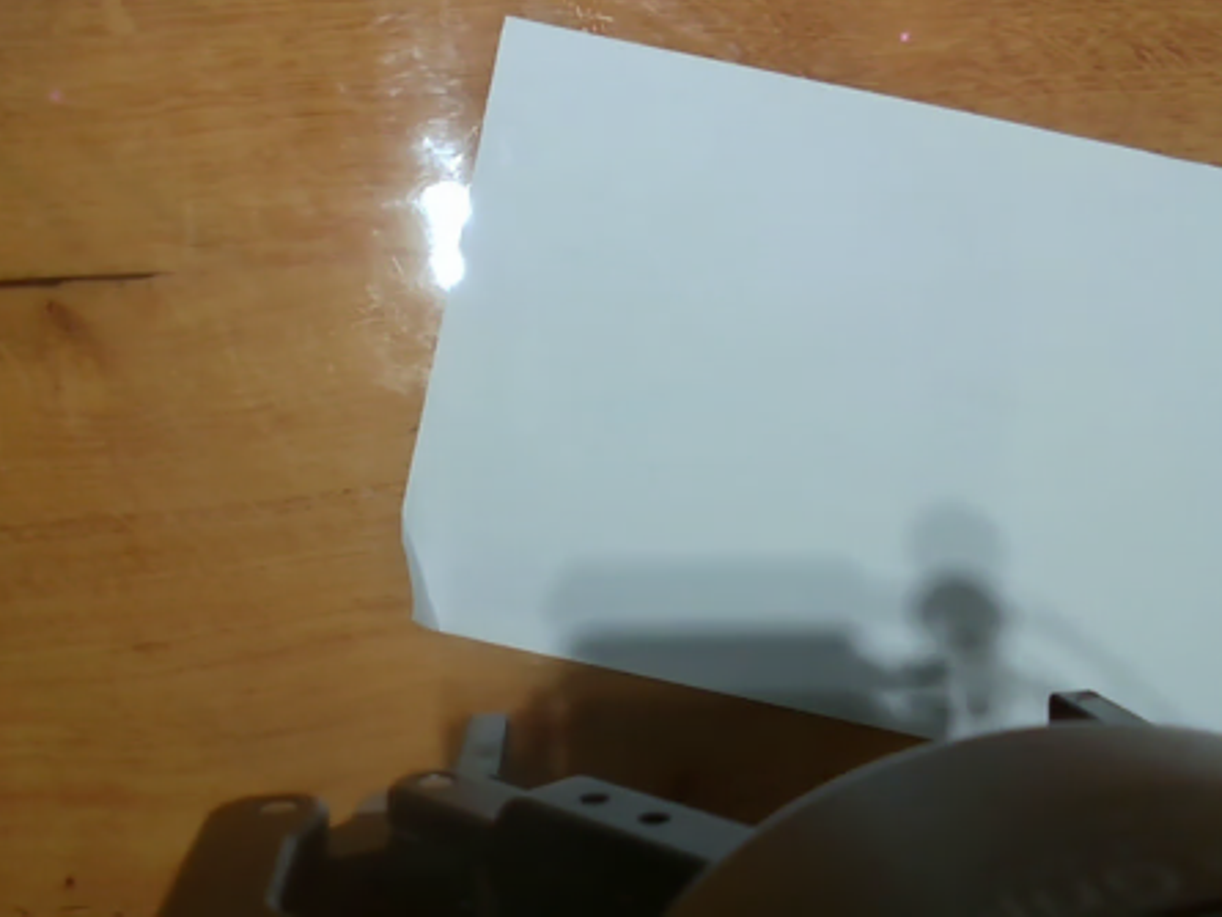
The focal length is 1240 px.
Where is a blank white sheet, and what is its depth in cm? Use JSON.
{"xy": [882, 350], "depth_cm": 42.5}
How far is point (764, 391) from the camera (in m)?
0.426
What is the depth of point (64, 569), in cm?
42.8
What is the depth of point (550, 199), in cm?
42.4
